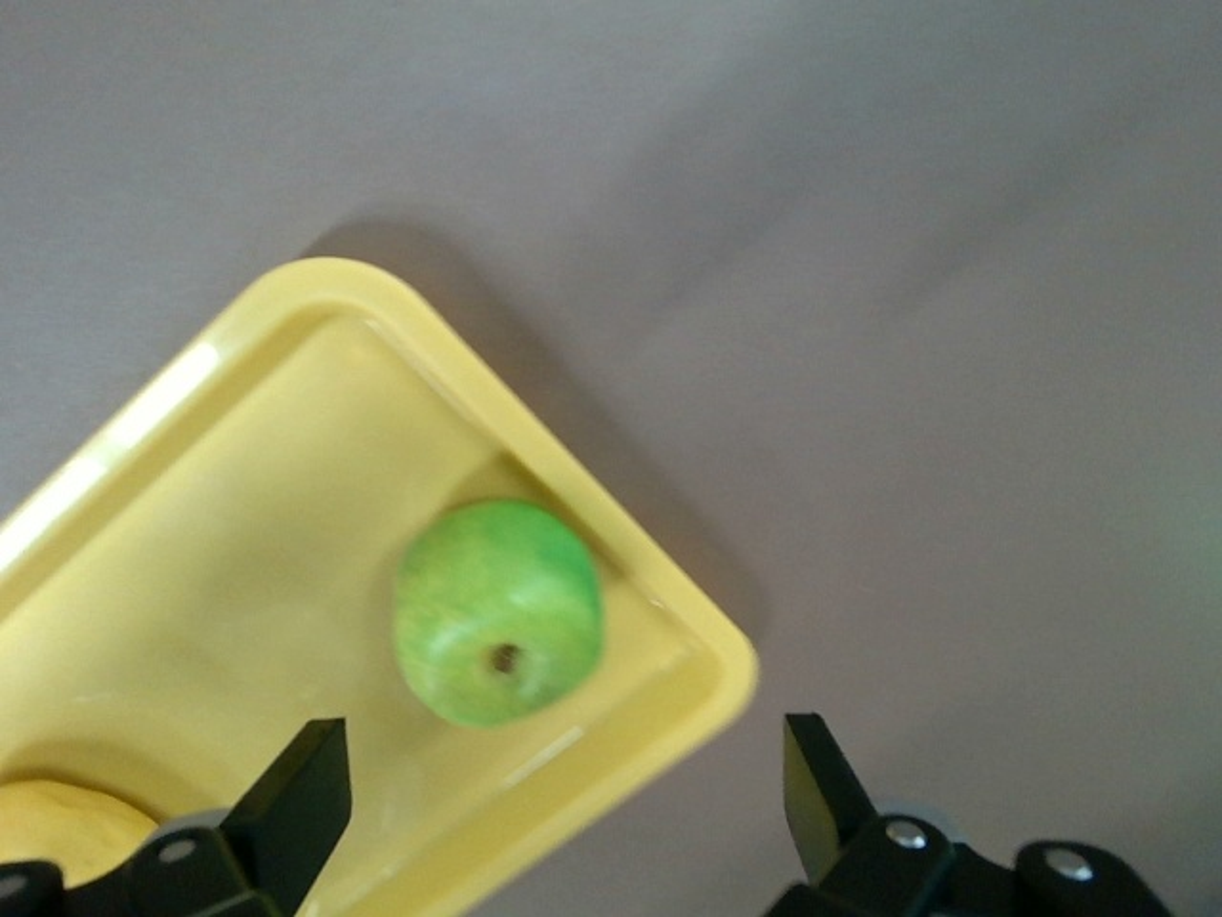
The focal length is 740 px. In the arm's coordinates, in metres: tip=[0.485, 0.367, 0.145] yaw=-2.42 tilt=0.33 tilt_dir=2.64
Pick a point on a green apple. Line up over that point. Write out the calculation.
Green apple: at (499, 602)
Spot straight below the gripper: (544, 492)
Error right in the image ≈ -0.017 m
Error up in the image ≈ -0.018 m
Image right, in the arm's axes = (cos(yaw), sin(yaw)) = (cos(-2.42), sin(-2.42)) = (-0.751, -0.661)
Image up, in the arm's axes = (-sin(yaw), cos(yaw)) = (0.661, -0.751)
Move = error right × image right + error up × image up = -0.017 × (-0.751, -0.661) + (-0.018) × (0.661, -0.751) = (0.001, 0.025) m
Target = tip + move = (0.485, 0.367) + (0.001, 0.025) = (0.486, 0.392) m
Length of the move = √(0.001² + 0.025²) = 0.025 m
Already lined up (within 0.02 m)? 0.025 ≥ 0.02, so no
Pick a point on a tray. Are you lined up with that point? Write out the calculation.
Tray: at (197, 574)
Spot straight below the gripper: (544, 492)
Error right in the image ≈ -0.139 m
Error up in the image ≈ -0.039 m
Image right, in the arm's axes = (cos(yaw), sin(yaw)) = (cos(-2.42), sin(-2.42)) = (-0.751, -0.661)
Image up, in the arm's axes = (-sin(yaw), cos(yaw)) = (0.661, -0.751)
Move = error right × image right + error up × image up = -0.139 × (-0.751, -0.661) + (-0.039) × (0.661, -0.751) = (0.079, 0.121) m
Target = tip + move = (0.485, 0.367) + (0.079, 0.121) = (0.564, 0.488) m
Length of the move = √(0.079² + 0.121²) = 0.145 m
Lined up (within 0.02 m)? 0.145 ≥ 0.02, so no
